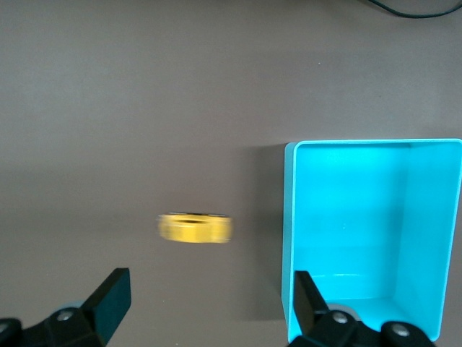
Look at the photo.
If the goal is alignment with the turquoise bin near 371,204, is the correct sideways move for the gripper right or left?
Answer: Right.
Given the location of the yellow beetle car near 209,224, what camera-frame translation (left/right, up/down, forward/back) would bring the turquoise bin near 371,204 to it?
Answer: 28.8 cm to the left, 2.9 cm down, 3.6 cm back.
